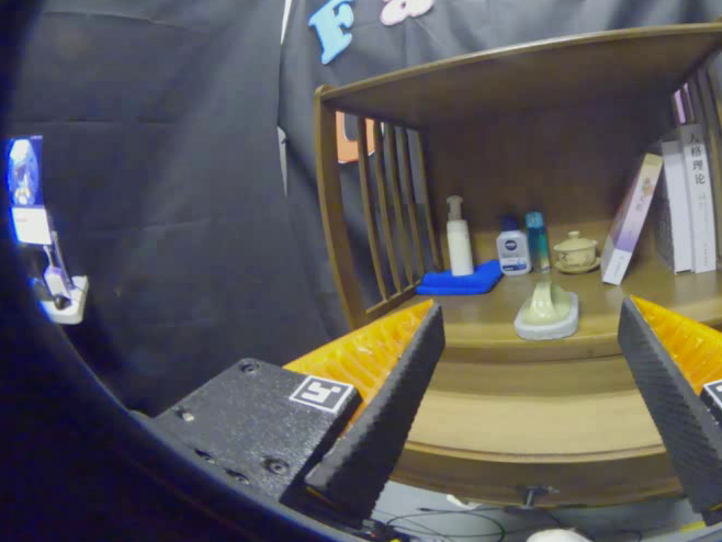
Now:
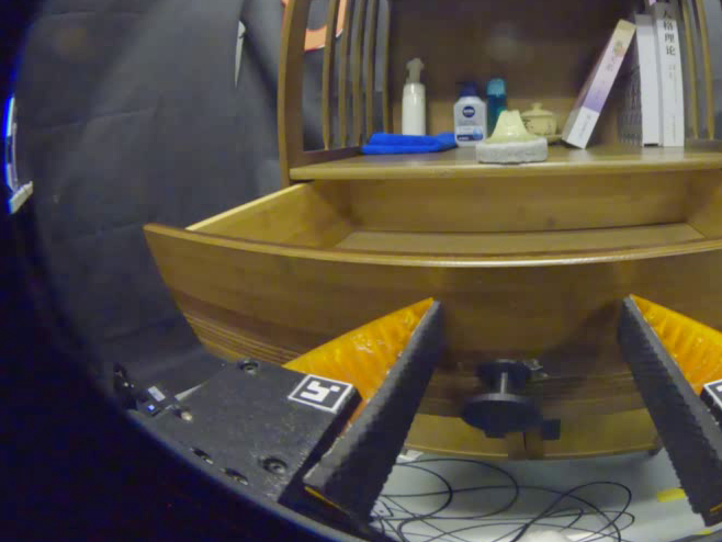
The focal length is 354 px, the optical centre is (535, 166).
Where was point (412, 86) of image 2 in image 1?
[454, 222]
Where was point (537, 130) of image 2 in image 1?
[575, 267]
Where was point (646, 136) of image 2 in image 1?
[679, 264]
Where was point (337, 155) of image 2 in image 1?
[393, 303]
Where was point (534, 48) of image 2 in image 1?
[569, 171]
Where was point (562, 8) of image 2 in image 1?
[590, 124]
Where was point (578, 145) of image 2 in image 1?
[615, 282]
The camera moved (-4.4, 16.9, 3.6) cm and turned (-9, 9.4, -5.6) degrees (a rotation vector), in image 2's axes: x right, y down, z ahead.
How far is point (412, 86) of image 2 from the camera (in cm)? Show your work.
Same point in image 1: (454, 222)
Lens distortion: too large to triangulate
Depth by eye ≈ 63.0 cm
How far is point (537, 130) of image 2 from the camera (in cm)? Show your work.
Same point in image 1: (575, 267)
Lens distortion: too large to triangulate
Depth by eye ≈ 61.3 cm
